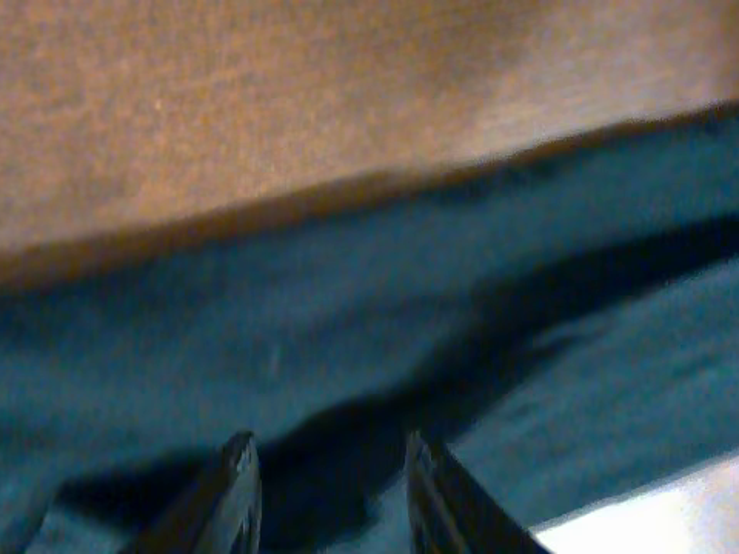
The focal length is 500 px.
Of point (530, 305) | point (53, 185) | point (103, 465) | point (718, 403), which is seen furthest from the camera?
point (718, 403)

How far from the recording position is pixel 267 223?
0.147 metres

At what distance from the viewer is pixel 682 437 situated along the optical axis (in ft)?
0.724

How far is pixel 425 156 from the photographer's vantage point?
0.520 feet

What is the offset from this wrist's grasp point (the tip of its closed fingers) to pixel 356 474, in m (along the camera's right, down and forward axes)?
(0.002, 0.033, 0.075)

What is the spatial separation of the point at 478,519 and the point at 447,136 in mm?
123

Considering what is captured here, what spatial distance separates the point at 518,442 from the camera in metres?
0.194

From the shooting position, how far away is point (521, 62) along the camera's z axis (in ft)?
0.531

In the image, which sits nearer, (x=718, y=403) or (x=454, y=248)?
(x=454, y=248)

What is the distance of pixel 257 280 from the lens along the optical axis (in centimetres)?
15.0

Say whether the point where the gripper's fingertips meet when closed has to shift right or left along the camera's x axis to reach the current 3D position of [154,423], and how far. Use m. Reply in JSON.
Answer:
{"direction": "left", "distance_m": 0.060}

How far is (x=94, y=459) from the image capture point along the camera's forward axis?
0.149m

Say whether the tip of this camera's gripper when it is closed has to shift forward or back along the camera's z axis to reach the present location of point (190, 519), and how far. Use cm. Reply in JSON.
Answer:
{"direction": "back", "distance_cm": 3.4}

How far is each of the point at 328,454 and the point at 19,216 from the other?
118 millimetres

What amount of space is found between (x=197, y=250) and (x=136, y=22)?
2.43 inches

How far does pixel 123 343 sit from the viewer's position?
0.142 m

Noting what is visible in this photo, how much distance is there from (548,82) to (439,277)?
0.073m

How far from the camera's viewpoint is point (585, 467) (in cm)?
20.7

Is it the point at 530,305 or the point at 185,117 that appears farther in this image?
the point at 530,305

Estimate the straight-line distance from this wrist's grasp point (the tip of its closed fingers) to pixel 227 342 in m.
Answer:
0.070

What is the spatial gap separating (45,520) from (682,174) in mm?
247

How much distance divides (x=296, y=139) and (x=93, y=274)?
0.069 meters

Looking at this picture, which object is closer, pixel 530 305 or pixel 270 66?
pixel 270 66

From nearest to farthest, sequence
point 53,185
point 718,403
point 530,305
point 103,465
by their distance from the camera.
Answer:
point 53,185 < point 103,465 < point 530,305 < point 718,403

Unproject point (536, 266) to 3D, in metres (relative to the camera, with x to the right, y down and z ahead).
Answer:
(0.058, -0.004, 0.180)

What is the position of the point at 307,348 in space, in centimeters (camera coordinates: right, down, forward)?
(-2.0, 2.3, 15.9)

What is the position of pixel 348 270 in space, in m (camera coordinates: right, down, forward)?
(-0.007, -0.002, 0.158)
